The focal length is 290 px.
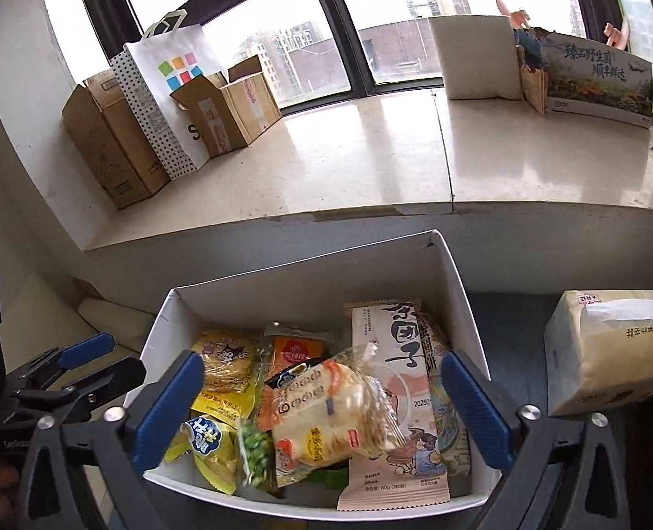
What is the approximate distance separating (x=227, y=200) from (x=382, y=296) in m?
0.269

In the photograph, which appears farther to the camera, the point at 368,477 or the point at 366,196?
the point at 366,196

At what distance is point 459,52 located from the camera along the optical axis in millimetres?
381

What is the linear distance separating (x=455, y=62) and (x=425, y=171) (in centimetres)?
33.7

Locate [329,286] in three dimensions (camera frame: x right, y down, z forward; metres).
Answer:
(0.003, 0.020, 0.273)

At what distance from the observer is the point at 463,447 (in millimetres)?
162

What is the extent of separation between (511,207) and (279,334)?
27.0 centimetres

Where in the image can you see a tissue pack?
(612, 353)

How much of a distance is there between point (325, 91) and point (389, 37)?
0.821ft

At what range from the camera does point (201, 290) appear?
0.951 ft

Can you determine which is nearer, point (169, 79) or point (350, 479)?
point (350, 479)

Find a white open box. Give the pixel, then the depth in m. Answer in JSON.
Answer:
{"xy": [459, 283], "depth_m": 0.183}

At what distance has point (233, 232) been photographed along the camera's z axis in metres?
0.353

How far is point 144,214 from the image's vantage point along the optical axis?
0.549 m

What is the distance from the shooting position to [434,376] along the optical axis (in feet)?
0.644

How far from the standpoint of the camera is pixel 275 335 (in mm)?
304

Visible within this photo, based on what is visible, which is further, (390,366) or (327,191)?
(327,191)

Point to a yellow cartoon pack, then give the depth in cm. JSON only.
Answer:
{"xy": [227, 358], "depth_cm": 28.2}

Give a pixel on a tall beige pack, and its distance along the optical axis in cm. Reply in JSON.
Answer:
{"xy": [399, 391], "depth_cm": 18.3}

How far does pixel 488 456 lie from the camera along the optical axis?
61 mm

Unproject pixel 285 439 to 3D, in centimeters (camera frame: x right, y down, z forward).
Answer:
(-2.8, 12.1, 17.1)

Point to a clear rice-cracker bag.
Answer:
(325,414)
